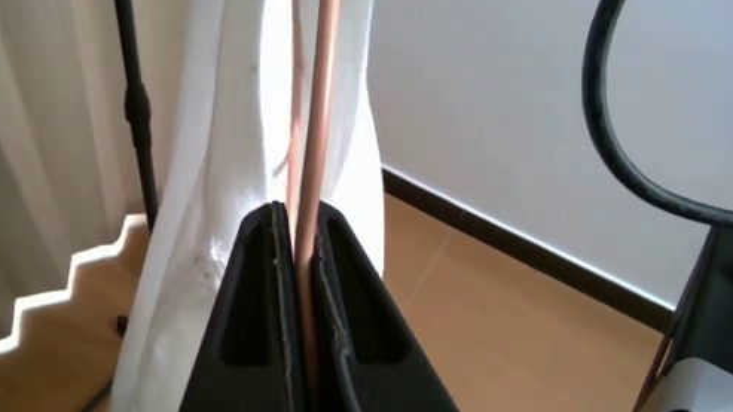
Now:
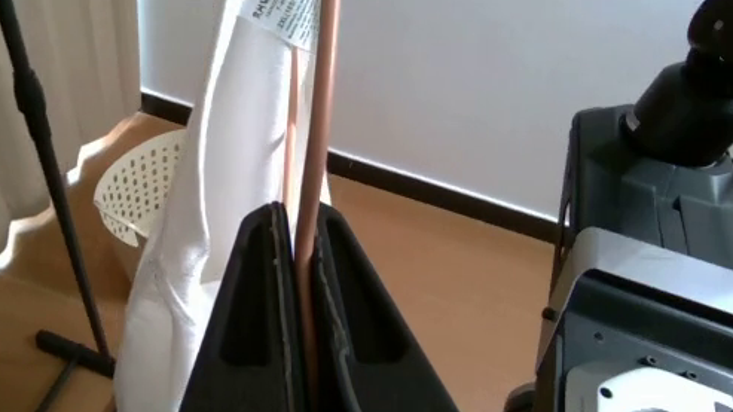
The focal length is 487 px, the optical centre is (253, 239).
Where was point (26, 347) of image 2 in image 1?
[108, 328]
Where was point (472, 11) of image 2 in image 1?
[635, 72]
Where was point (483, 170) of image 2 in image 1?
[621, 250]
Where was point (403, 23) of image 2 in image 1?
[549, 76]
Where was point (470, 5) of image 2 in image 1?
[634, 65]
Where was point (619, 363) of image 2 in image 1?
out of view
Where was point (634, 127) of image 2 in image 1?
out of view
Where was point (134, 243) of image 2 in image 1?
hidden
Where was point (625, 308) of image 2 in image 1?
out of view
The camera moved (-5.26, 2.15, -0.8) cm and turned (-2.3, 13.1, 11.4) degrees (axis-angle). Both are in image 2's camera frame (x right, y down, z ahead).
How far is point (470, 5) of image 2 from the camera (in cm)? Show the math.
Match in image 1: (634, 65)
Lens distortion: too large to triangulate
Depth by eye: about 115.2 cm
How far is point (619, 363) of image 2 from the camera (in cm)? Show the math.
Match in image 1: out of view, so can't triangulate
Depth by eye: about 35.7 cm
